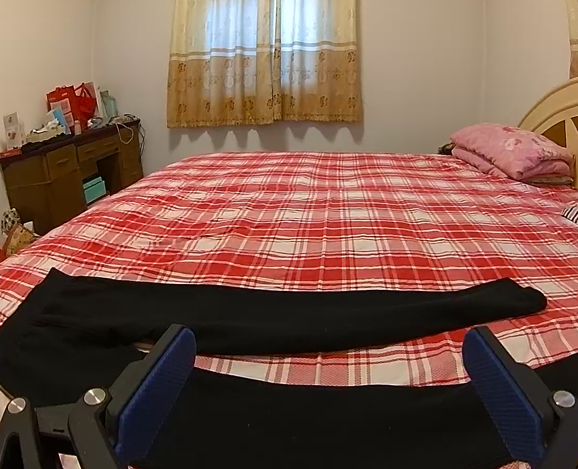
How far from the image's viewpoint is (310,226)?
731 millimetres

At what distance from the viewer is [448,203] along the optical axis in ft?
2.756

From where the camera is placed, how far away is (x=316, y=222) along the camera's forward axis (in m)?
0.751

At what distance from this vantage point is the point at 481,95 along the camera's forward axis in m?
2.016

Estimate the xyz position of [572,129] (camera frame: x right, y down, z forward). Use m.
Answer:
(1.279, -0.492, 0.995)

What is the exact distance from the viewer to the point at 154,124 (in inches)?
98.50

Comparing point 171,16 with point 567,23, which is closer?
point 567,23

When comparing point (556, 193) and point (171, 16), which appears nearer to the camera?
point (556, 193)

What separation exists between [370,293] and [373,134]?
2.076 m

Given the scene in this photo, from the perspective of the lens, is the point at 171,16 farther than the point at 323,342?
Yes

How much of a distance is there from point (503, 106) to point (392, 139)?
0.884 m

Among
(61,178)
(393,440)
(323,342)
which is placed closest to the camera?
(393,440)

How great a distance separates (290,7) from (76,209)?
2052 millimetres

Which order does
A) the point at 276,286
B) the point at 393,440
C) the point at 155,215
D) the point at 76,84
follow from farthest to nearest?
the point at 76,84 > the point at 155,215 > the point at 276,286 > the point at 393,440

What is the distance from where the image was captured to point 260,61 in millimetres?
2139

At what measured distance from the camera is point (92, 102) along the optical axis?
7.137 ft

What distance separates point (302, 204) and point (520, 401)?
2.662 feet

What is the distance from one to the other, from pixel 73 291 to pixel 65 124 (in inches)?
84.21

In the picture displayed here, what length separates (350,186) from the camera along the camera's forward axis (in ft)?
3.317

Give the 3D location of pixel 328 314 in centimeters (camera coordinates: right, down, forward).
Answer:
(5.2, 10.8, 42.2)

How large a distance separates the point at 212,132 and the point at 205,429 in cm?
247.9

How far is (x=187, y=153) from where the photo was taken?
257.0cm

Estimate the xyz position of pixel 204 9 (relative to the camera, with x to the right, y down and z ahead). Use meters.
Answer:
(-0.718, -1.751, 2.044)
